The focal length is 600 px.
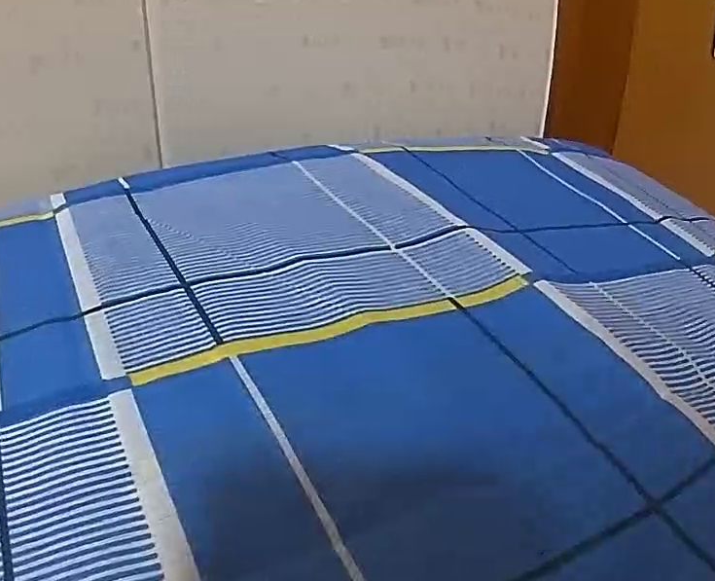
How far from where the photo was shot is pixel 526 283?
25.4 cm

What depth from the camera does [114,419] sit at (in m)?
0.163

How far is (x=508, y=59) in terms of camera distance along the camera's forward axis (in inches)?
19.64

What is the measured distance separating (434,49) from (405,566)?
1.382 feet

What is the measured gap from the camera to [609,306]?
0.251 meters

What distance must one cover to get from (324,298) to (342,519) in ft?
0.339

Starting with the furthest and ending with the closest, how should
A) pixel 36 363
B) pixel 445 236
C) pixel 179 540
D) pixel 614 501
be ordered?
pixel 445 236
pixel 36 363
pixel 614 501
pixel 179 540

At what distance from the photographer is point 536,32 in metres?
0.502

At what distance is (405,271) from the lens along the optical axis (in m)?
0.254

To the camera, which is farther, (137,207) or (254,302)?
(137,207)

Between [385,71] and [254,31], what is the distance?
0.361 ft

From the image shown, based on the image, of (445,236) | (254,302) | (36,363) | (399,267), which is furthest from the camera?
(445,236)

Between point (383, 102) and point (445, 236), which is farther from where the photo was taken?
point (383, 102)

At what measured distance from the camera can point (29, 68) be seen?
12.09 inches

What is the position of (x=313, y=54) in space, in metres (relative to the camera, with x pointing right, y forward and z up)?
(-0.023, 0.407, 0.172)

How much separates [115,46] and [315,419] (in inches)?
11.23

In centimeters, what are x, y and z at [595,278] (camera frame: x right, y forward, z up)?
(11.5, 27.4, 1.1)

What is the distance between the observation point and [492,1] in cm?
46.3

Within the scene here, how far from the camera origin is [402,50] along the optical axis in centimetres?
44.2

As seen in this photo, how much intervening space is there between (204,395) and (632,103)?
1.974 feet

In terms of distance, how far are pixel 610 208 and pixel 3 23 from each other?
380 mm

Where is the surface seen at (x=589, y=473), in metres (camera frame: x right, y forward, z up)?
(0.071, 0.163, -0.049)

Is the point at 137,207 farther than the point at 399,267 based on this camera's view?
Yes
